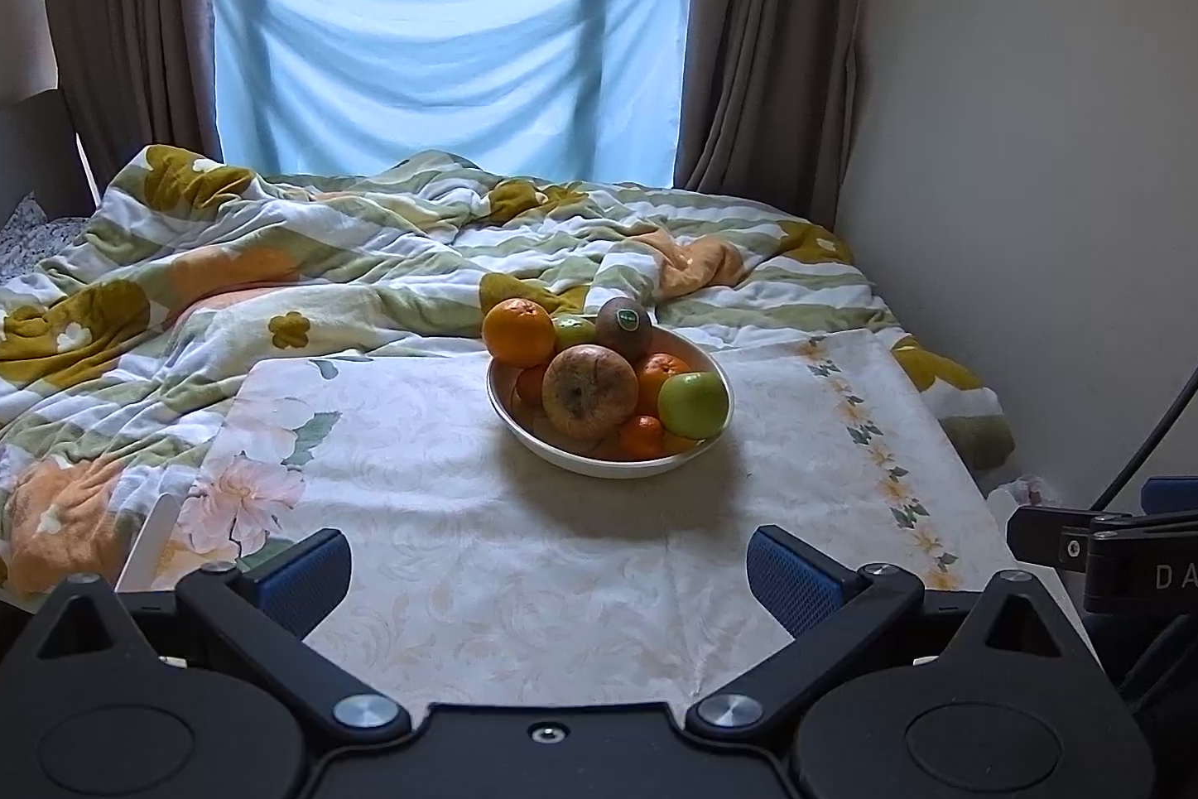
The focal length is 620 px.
What's the grasp width for the big orange at [517, 332]?
55 mm
What's the grasp width for the large blotchy brown fruit at [591, 392]?
70 mm
Depth estimate for the green apple at [693, 402], please.
432 mm
Of the two, the large blotchy brown fruit at [591, 392] and the blanket at [76, 395], which is closest to the camera?
The large blotchy brown fruit
